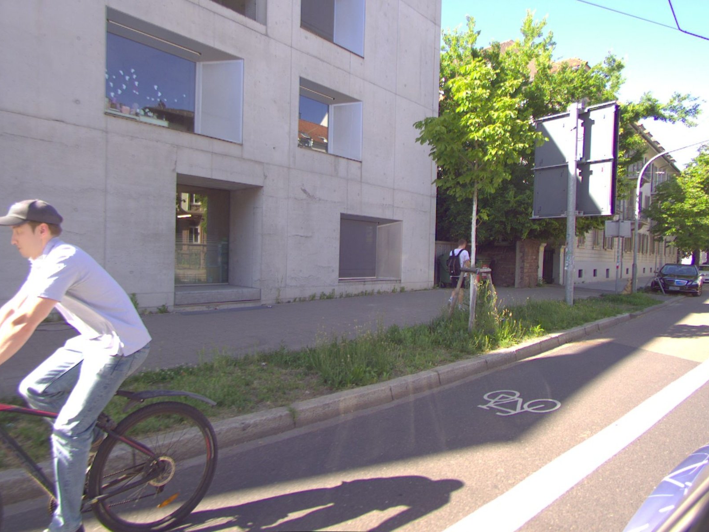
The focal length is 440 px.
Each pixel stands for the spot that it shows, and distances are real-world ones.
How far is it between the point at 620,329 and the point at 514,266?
11.3 m

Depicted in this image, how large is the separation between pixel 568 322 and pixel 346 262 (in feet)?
22.6

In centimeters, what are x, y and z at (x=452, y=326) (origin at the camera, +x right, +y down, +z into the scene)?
(169, 101, 781)

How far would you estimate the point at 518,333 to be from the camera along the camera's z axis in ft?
27.2

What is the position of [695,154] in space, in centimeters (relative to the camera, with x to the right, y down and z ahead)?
(2498, -789, 3410)

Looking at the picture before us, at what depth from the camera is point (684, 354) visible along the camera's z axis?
7543mm

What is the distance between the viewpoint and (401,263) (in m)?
16.2

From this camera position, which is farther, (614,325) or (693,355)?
(614,325)

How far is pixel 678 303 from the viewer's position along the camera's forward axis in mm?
17870

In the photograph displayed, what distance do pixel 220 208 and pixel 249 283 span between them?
2.74m

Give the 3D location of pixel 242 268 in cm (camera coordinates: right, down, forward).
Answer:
(-317, 6, 1223)

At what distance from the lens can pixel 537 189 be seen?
1477 centimetres

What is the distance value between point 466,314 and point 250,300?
5.62m

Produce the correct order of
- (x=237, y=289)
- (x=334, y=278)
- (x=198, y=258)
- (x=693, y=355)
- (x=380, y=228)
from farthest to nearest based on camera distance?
(x=380, y=228)
(x=334, y=278)
(x=198, y=258)
(x=237, y=289)
(x=693, y=355)

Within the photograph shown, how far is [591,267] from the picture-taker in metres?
27.6

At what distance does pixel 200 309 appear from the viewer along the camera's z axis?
1036cm

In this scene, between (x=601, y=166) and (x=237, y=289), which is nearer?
(x=237, y=289)

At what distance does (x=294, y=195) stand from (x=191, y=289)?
3.85 m

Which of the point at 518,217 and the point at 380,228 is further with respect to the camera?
the point at 518,217

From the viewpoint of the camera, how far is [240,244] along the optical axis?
40.0ft

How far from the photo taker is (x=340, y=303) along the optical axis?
1217 cm

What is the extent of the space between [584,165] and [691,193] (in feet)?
59.8

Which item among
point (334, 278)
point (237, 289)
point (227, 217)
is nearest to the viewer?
point (237, 289)
